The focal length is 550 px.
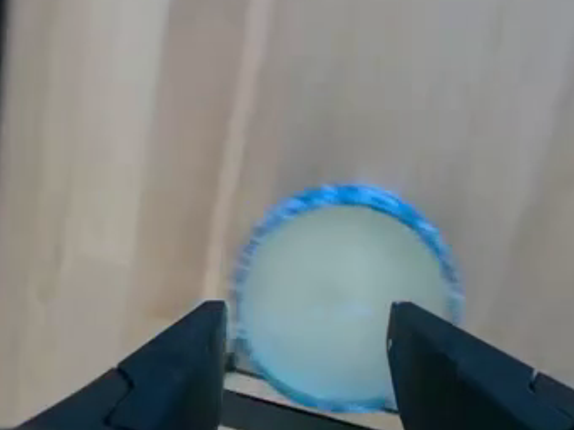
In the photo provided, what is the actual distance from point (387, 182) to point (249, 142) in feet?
0.526

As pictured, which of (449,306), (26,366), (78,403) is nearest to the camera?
(78,403)

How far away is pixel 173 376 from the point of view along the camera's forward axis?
70mm

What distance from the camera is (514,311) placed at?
17.4 centimetres

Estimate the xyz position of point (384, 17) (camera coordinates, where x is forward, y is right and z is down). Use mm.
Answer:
(166, 29, -59)

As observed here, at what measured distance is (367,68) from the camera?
168 millimetres

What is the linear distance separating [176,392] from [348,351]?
0.275 ft

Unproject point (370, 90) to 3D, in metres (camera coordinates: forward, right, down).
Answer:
(0.169, 0.025, -0.038)

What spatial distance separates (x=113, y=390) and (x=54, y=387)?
327 millimetres

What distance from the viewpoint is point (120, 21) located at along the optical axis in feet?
1.033

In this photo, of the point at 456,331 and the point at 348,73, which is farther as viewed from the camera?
the point at 348,73

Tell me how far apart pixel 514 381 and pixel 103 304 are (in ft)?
1.005

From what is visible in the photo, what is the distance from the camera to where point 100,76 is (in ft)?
1.049

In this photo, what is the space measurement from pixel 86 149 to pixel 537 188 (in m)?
0.254

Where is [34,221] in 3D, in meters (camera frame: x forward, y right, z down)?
(0.334, -0.159, 0.004)

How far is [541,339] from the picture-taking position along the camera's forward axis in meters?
0.175

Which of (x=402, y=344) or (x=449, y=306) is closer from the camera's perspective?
(x=402, y=344)

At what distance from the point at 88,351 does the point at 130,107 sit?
6.24 inches

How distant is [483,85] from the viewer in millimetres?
167

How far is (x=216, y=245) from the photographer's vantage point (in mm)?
329

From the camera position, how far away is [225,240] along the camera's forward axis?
32.8cm

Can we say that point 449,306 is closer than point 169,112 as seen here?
Yes

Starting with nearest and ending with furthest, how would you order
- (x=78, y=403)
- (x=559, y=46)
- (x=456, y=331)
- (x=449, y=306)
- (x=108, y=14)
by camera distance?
(x=78, y=403), (x=456, y=331), (x=449, y=306), (x=559, y=46), (x=108, y=14)
